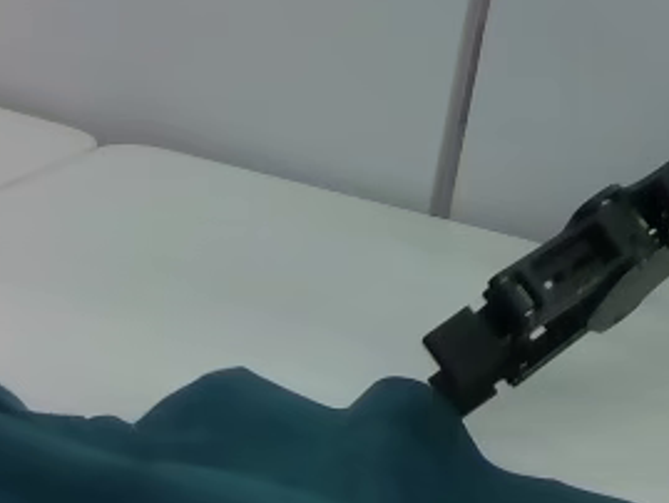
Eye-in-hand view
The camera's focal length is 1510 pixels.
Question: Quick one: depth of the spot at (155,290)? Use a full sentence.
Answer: The range from the camera to the spot at (155,290) is 638 millimetres.

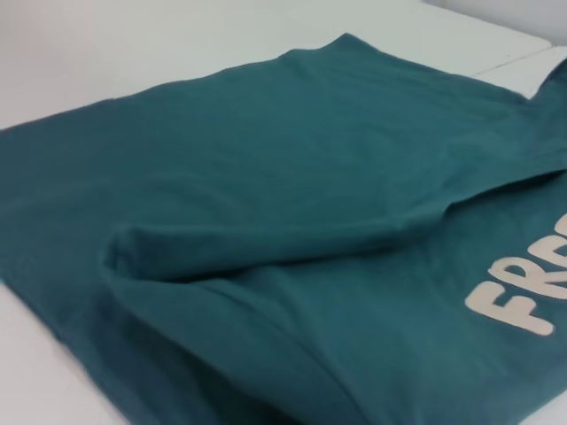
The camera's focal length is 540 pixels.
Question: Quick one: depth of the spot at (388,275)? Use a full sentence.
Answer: The range from the camera to the spot at (388,275) is 330 millimetres.

